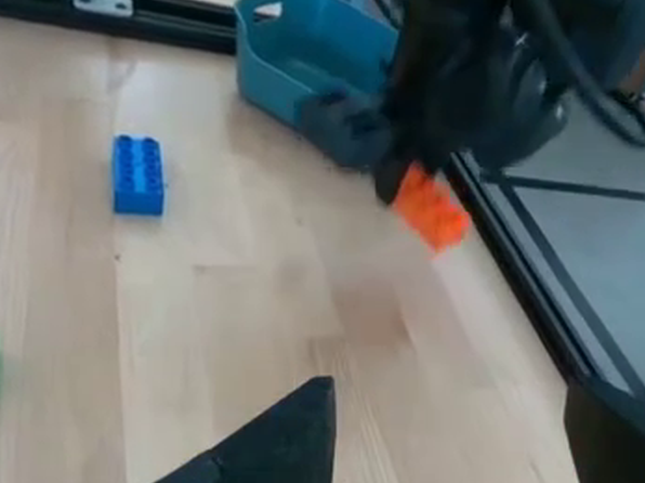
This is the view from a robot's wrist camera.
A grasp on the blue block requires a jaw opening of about 32 millimeters.
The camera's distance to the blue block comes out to 415 millimeters.
